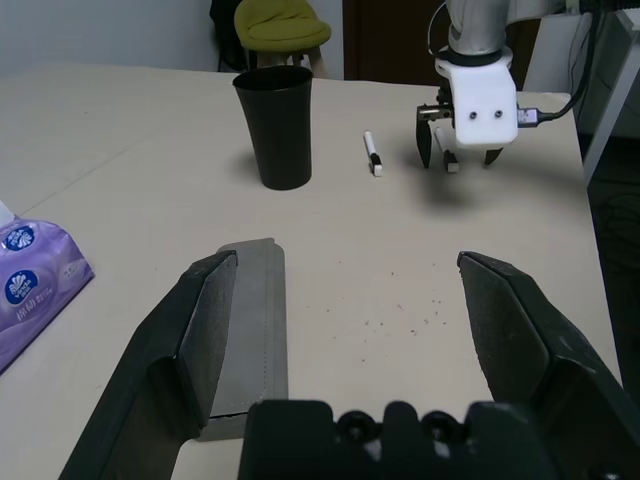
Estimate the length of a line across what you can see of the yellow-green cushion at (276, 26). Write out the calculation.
Actual size ≈ 39.0 cm
Opposite edges: (236, 26), (329, 26)
Apparent size = 329 − 236 = 93 px
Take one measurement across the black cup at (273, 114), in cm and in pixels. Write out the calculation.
Actual size ≈ 13.1 cm
Opposite edges: (273, 67), (273, 188)
Apparent size = 188 − 67 = 121 px
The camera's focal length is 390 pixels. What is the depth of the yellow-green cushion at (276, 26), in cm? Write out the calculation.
Distance from the camera = focal length × actual size / apparent size = 390 × 39.0 / 93 = 163.5 cm
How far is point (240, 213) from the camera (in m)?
0.414
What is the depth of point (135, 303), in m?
0.322
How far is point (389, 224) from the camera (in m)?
0.380
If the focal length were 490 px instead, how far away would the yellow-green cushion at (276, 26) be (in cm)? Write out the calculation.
Distance from the camera = focal length × actual size / apparent size = 490 × 39.0 / 93 = 205.5 cm
